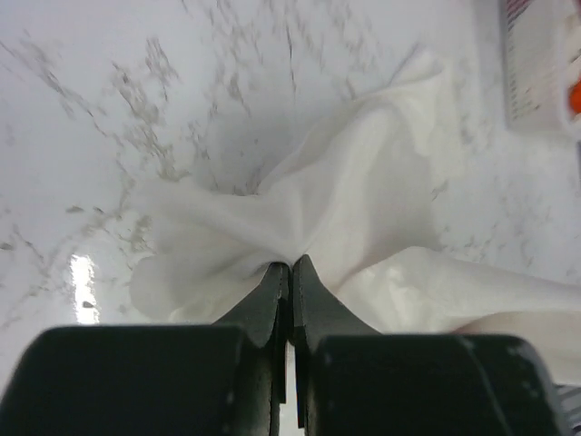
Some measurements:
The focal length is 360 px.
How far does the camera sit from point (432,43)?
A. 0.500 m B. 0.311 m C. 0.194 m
A
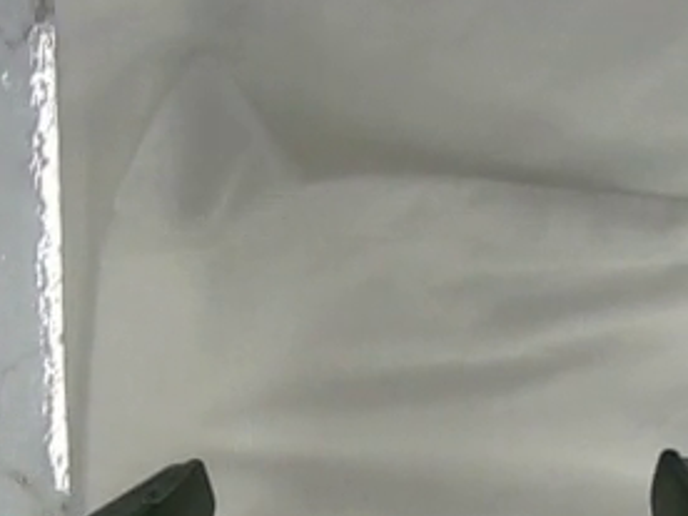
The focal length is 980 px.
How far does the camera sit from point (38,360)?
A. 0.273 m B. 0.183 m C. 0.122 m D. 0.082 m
A
